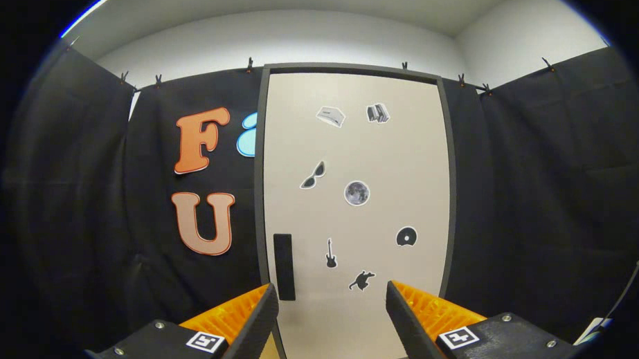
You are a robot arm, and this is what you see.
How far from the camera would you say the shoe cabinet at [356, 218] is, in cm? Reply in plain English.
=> The camera is 34.8 cm from the shoe cabinet at [356, 218].
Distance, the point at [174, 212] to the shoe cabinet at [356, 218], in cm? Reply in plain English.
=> About 86.8 cm, straight-line.
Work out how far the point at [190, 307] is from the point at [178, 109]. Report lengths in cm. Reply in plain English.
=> About 109.6 cm.
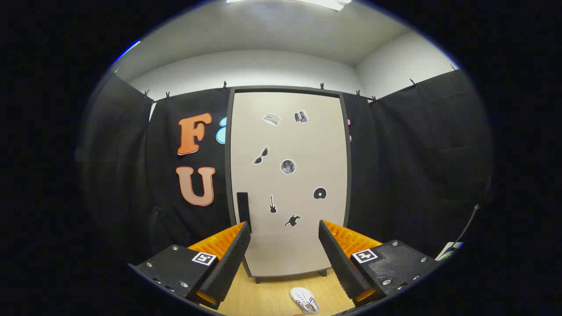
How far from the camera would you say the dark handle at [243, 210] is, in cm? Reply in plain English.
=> The camera is 31.7 cm from the dark handle at [243, 210].
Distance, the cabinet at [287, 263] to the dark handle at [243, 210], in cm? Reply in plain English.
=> About 26.5 cm, straight-line.
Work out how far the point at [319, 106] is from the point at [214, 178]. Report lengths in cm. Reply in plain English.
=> About 75.8 cm.
